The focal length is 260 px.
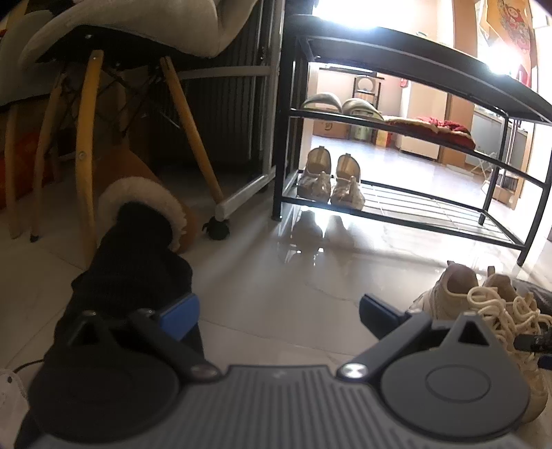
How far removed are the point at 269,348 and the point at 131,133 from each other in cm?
68.4

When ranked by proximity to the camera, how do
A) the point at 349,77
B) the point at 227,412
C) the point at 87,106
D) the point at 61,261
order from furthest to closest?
the point at 349,77 → the point at 61,261 → the point at 87,106 → the point at 227,412

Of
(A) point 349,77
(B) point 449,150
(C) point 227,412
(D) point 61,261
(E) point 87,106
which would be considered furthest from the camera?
(A) point 349,77

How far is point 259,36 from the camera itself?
0.552m

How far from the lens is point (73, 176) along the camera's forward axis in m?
0.862

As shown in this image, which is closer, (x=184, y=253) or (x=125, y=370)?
(x=125, y=370)

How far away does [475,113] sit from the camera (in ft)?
6.411

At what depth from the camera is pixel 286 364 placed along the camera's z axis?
273 millimetres

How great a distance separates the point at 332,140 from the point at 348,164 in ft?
6.801

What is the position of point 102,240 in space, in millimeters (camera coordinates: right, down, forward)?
(-251, 9, 308)

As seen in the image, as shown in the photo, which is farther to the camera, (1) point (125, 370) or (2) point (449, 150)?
(2) point (449, 150)

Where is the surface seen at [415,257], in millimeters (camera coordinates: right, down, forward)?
(308, 50, 511)

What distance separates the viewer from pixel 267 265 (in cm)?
45.0

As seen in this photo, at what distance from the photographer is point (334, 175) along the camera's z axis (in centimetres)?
65.5

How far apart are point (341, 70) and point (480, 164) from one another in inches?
79.70

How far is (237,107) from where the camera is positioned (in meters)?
0.654

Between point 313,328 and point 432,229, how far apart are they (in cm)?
41.8

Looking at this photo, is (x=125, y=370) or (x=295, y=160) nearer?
(x=125, y=370)

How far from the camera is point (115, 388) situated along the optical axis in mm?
45

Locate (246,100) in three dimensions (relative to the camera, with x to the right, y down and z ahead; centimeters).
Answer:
(-8.5, -37.3, 64.1)

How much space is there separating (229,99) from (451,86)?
0.681m

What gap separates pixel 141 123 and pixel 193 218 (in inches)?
18.96

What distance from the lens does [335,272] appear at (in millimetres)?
445
